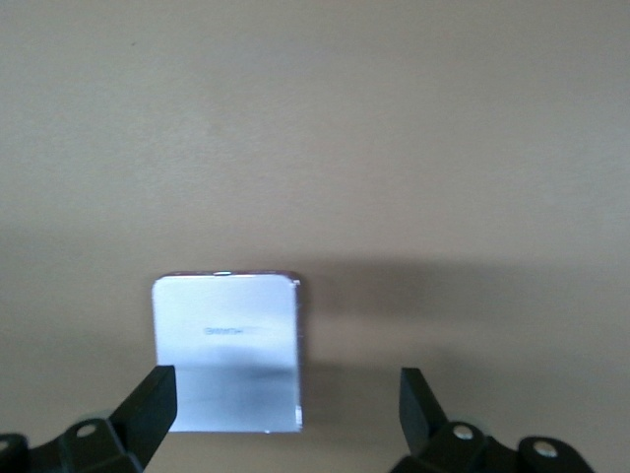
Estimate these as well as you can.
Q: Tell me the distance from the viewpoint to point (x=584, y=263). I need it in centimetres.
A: Around 20.9 centimetres
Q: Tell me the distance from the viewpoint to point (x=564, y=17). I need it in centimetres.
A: Around 20.0 centimetres
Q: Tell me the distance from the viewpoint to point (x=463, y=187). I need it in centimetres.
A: Around 20.7 centimetres
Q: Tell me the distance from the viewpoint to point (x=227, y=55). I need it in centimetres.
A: Around 20.3 centimetres
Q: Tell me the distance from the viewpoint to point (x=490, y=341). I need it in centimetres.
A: Around 21.2 centimetres
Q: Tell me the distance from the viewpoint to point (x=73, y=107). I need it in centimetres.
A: Around 20.5 centimetres
